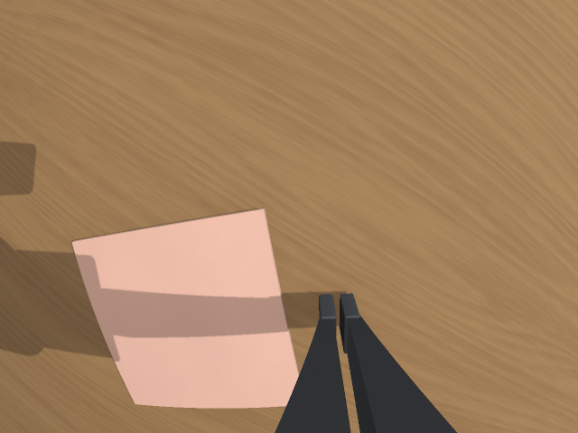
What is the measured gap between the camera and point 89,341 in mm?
145

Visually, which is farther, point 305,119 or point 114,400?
point 114,400

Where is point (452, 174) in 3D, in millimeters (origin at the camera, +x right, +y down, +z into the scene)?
(61, -16, 115)

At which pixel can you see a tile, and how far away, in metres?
(193, 312), 0.132 metres

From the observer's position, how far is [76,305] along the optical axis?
0.141 metres

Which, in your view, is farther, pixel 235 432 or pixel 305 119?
pixel 235 432

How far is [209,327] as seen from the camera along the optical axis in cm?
13.2

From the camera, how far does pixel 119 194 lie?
0.127 meters

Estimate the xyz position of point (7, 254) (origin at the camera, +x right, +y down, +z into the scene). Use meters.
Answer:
(-0.159, 0.021, 0.141)

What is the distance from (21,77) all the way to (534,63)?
23.8cm

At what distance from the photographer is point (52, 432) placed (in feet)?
0.562

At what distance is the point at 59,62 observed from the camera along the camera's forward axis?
0.118 m

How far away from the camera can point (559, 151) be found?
10.8 cm

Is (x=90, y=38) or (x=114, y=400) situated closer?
(x=90, y=38)

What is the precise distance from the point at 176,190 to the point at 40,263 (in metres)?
0.093

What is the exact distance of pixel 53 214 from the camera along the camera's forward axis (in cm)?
13.2

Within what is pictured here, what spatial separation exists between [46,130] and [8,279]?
9.3 cm

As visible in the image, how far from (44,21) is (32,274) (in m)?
0.131
